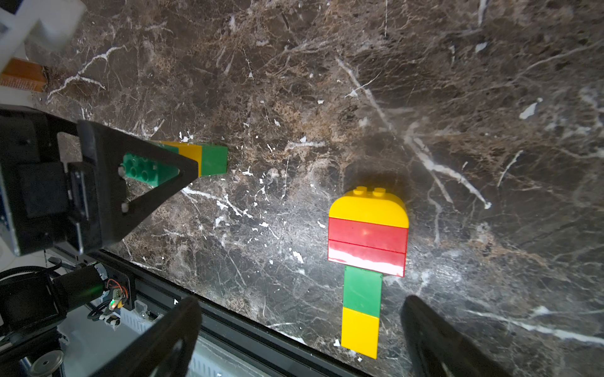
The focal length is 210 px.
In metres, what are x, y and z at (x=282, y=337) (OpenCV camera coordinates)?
(-0.024, 0.179, 0.271)

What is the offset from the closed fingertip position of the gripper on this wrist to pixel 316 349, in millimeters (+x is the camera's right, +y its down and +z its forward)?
(18, 128, 155)

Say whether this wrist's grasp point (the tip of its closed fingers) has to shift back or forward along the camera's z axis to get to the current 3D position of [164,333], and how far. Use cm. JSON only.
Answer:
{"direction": "back", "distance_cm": 2.2}

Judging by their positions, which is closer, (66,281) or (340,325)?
(340,325)

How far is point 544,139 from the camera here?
14.8cm

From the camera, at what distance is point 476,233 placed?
171 mm

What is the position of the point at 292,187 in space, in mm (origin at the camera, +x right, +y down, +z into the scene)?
(-10, 0, 234)

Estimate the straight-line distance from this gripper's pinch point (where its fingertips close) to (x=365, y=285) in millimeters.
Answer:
106

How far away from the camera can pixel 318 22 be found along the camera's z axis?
200 millimetres

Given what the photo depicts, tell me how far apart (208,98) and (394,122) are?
0.220m

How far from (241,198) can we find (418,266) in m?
0.203

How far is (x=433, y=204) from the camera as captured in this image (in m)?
0.181

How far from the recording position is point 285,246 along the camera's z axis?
9.76 inches

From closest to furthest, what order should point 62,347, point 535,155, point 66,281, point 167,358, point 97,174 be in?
point 167,358, point 97,174, point 535,155, point 66,281, point 62,347

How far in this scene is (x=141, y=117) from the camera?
0.326 meters

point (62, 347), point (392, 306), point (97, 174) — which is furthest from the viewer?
point (62, 347)

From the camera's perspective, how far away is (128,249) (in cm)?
39.3

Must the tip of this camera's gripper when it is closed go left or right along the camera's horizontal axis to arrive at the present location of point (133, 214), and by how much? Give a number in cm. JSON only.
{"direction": "left", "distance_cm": 11.1}

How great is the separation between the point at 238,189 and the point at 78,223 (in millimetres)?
155

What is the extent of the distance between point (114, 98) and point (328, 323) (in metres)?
0.455

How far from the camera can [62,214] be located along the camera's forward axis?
0.400 feet

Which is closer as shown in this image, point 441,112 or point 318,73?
point 441,112

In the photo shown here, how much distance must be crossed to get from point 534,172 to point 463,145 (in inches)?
1.85

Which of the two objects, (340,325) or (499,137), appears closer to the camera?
(499,137)

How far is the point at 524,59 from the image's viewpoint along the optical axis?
14.7 cm

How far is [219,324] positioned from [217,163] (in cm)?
22.3

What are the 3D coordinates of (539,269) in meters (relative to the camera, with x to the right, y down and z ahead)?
(0.179, 0.057, 0.158)
